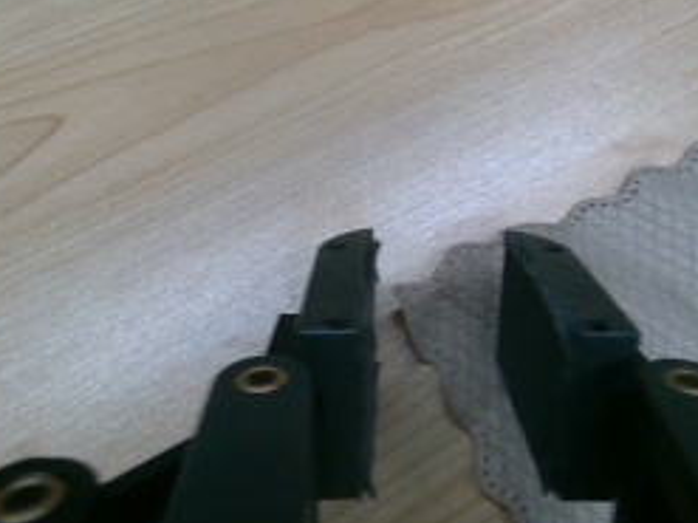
**depth of the surface at (12, 320) relative to the surface at (606, 391), how much more
[mm] Format: JSON**
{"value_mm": 45}

**Please report the distance between the lens and the surface at (142, 244). [mm] Format: JSON**
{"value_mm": 119}

**Find the depth of the surface at (80, 77). [mm] Format: JSON**
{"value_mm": 132}

**How far away does the surface at (105, 289) sit from the point where this was shot? [mm] Format: JSON**
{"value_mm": 117}

**Distance of the surface at (80, 77) relative to the surface at (142, 244)? [mm] Format: JSON**
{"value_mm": 42}

